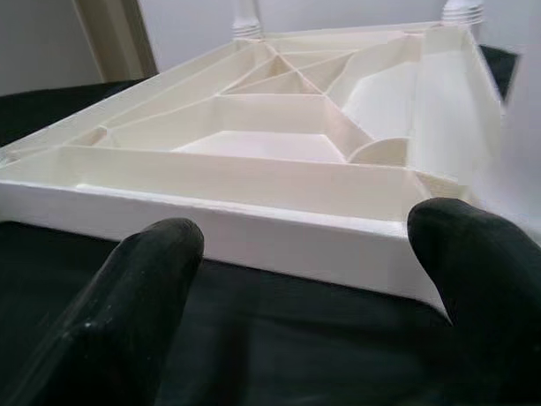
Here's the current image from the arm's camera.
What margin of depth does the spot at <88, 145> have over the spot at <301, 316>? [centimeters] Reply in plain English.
The camera's distance to the spot at <88, 145> is greater than its distance to the spot at <301, 316> by 11.0 cm.
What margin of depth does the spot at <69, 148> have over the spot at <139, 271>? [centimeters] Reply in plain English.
The camera's distance to the spot at <69, 148> is greater than its distance to the spot at <139, 271> by 16.8 cm.
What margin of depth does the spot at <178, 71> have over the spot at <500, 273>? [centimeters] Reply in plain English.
The camera's distance to the spot at <178, 71> is greater than its distance to the spot at <500, 273> by 27.1 cm.
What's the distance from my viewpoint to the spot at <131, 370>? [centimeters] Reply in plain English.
From the look of it, the spot at <131, 370> is 6.2 cm from the camera.
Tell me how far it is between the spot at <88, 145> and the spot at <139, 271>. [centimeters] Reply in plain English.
The 3D distance between the spot at <88, 145> and the spot at <139, 271> comes to 23.2 cm.
